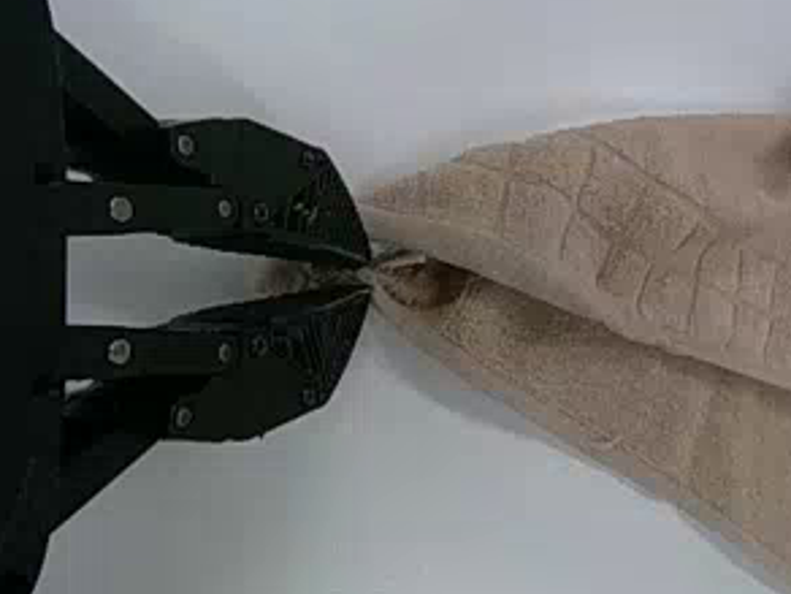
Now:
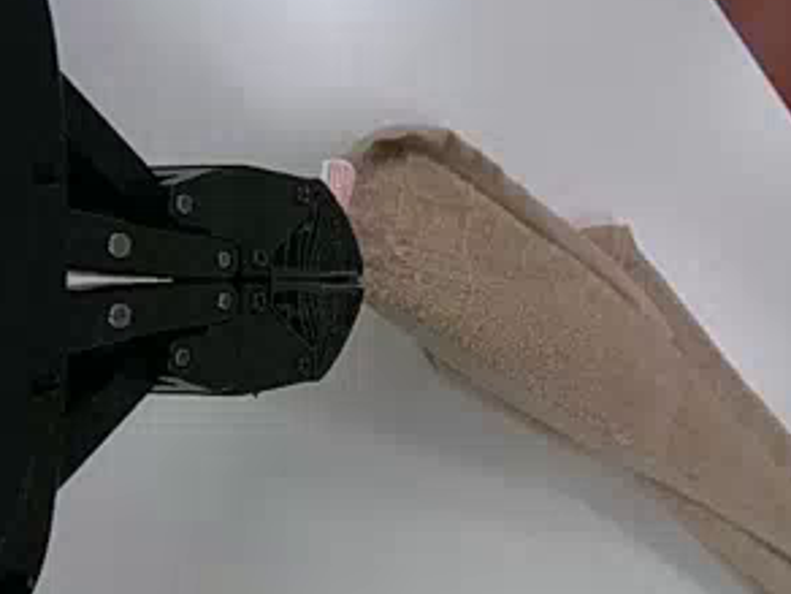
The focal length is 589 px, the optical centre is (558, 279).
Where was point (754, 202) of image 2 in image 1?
out of view
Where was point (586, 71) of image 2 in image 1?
out of view
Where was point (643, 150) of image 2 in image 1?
out of view
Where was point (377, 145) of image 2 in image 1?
moved
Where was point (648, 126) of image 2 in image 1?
out of view
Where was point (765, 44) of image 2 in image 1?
out of view
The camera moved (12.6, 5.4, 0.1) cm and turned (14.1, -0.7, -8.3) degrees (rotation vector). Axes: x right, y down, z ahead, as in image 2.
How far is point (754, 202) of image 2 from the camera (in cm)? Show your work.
Match in image 1: out of view, so can't triangulate
Depth ≈ 46.2 cm
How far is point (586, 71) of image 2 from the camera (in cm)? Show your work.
Match in image 1: out of view, so can't triangulate
Depth ≈ 38.6 cm
